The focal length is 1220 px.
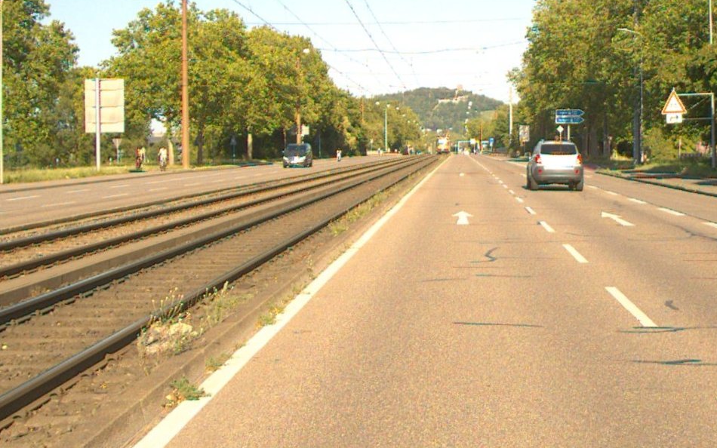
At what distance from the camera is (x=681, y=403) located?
7.24 meters

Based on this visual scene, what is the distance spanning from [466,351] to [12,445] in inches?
136

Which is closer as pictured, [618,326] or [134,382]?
[134,382]

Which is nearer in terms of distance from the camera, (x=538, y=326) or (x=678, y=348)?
(x=678, y=348)

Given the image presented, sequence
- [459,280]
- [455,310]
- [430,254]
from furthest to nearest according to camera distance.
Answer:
[430,254]
[459,280]
[455,310]

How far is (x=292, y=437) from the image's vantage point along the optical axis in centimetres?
653

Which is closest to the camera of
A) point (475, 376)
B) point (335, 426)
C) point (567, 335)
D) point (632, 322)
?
point (335, 426)

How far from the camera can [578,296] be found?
493 inches

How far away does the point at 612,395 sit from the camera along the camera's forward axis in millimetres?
7505

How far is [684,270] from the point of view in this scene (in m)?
14.9

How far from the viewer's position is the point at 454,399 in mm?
7466

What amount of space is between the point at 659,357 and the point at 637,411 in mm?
1898

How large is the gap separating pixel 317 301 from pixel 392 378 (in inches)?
161

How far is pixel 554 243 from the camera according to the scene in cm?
1916

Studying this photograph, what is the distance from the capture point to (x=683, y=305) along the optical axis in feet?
38.4

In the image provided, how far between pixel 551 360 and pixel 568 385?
83 centimetres

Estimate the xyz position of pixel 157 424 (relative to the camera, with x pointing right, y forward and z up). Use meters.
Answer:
(-1.09, 6.96, -1.05)

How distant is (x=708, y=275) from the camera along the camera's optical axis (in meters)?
14.3

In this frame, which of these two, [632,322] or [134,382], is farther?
[632,322]

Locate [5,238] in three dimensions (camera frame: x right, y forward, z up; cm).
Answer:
(-617, 2239, -23)

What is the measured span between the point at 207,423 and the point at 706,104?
5440cm

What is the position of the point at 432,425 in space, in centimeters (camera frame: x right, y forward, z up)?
(42, 683, -106)

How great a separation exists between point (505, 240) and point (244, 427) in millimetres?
13245
